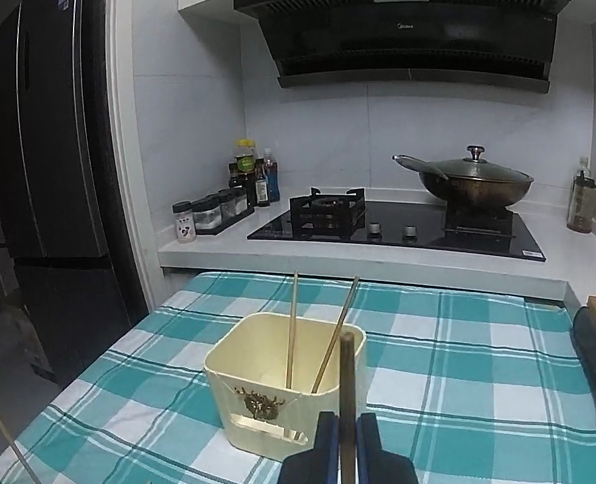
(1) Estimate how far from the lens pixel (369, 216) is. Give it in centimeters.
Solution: ~109.7 cm
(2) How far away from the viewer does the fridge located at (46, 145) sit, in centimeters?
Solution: ~101.3 cm
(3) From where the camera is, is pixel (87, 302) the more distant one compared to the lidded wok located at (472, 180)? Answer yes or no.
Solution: yes
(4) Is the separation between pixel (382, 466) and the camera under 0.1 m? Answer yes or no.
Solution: yes
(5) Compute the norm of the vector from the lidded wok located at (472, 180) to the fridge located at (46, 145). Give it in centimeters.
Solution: ~126.9 cm
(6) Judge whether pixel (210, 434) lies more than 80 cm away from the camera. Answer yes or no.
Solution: no
